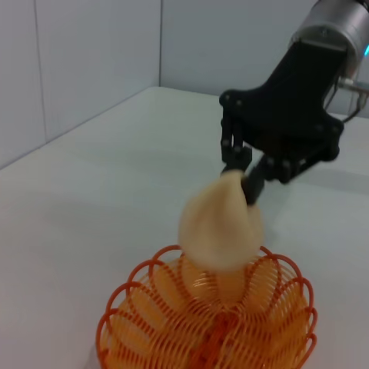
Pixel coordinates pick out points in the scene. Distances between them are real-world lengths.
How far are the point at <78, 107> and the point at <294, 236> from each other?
About 39.0 centimeters, straight-line.
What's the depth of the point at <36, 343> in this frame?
34.3 centimeters, roughly.
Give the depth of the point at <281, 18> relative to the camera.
84.4 centimeters.
